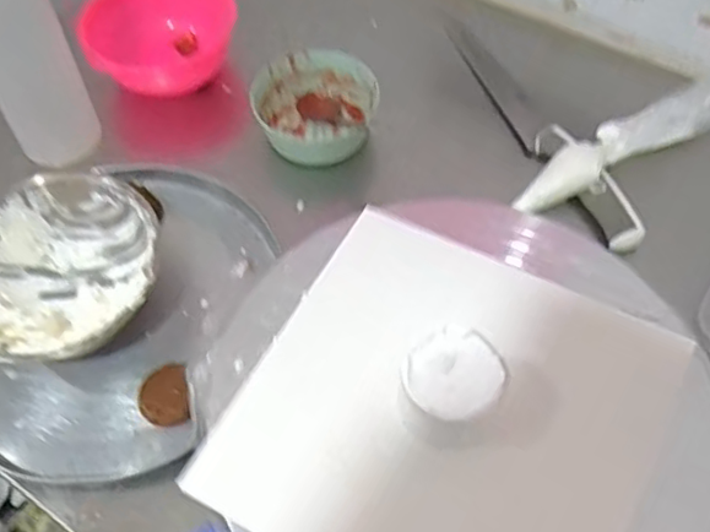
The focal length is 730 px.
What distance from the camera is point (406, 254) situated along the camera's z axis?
0.472 m

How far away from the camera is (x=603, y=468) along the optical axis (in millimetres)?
385

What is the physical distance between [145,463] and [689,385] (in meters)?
0.364

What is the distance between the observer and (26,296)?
0.604 meters

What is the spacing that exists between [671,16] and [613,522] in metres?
0.534

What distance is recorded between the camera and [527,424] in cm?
40.1

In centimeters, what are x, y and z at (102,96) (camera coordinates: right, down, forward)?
(-27.3, -18.4, 77.9)

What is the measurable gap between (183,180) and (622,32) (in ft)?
1.528

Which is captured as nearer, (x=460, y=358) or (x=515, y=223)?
(x=460, y=358)

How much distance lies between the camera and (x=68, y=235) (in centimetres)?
61.6

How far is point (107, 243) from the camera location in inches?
24.60

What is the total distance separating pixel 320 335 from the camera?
44.0 centimetres

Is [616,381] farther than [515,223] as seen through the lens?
No

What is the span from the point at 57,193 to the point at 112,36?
0.219 metres

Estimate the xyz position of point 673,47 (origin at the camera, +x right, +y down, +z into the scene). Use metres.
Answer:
(0.312, -0.215, 0.731)

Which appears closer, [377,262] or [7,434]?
[377,262]

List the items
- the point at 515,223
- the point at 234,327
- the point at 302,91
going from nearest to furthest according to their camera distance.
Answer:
the point at 234,327
the point at 515,223
the point at 302,91

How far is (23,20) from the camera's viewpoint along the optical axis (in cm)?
59.8

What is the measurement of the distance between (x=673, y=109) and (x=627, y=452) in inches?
15.14

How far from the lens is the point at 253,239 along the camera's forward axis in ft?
2.093

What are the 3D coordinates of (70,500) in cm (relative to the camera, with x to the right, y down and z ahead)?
(-20.2, 16.7, 51.2)

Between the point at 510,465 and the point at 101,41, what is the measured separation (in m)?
0.581

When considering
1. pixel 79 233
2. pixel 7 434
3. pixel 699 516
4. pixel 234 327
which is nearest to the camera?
pixel 699 516
